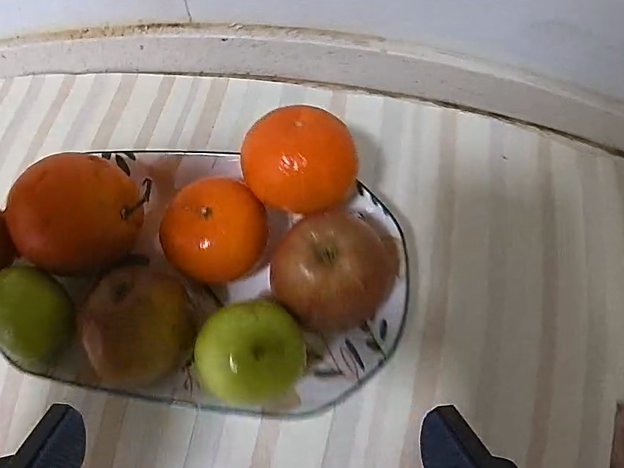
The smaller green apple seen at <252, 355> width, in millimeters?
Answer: About 52mm.
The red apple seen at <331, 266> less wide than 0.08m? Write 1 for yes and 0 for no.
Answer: 1
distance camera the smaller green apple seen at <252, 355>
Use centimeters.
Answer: About 20.5cm.
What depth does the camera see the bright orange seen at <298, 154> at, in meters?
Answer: About 0.228m.
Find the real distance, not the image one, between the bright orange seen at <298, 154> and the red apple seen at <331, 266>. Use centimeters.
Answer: About 6.1cm.
